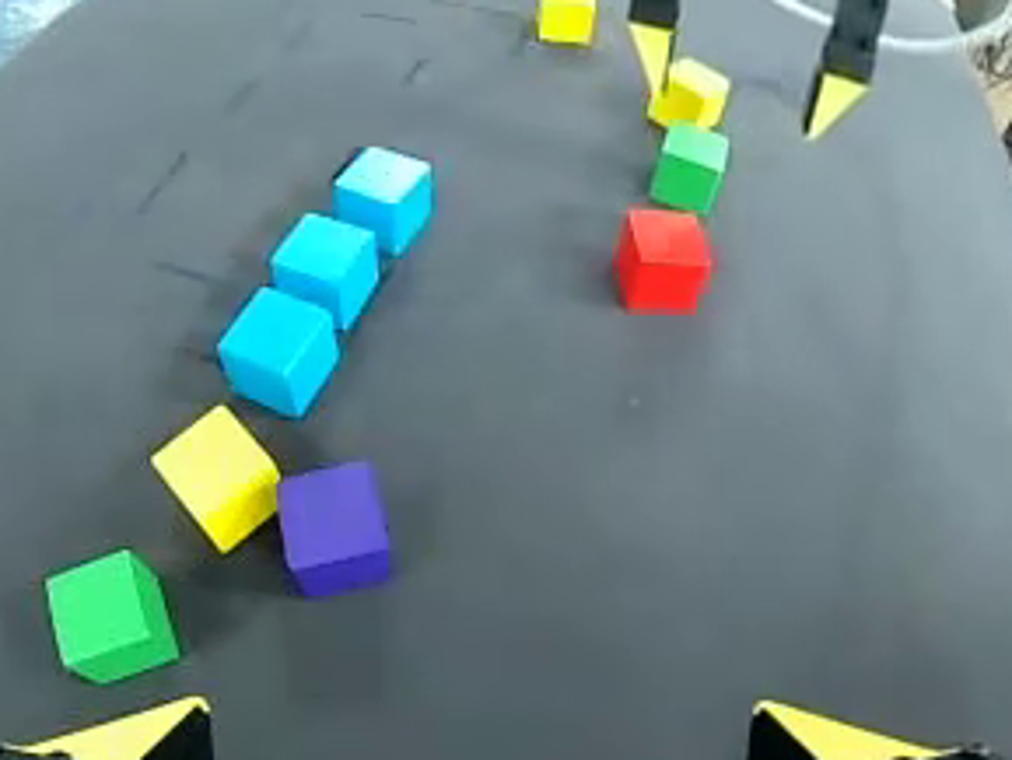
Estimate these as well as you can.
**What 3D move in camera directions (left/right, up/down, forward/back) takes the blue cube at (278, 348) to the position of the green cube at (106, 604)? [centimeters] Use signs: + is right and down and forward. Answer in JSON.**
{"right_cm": -4.3, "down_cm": 8.0, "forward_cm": -4.6}

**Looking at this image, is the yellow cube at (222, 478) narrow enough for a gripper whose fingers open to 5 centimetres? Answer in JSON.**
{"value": true}

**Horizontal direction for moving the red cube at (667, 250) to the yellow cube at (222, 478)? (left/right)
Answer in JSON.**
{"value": "left"}

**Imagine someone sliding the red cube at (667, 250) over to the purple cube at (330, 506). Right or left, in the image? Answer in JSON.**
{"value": "left"}

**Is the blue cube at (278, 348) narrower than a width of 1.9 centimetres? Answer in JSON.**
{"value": false}

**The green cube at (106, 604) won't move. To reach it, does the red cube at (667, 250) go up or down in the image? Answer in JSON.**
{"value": "down"}

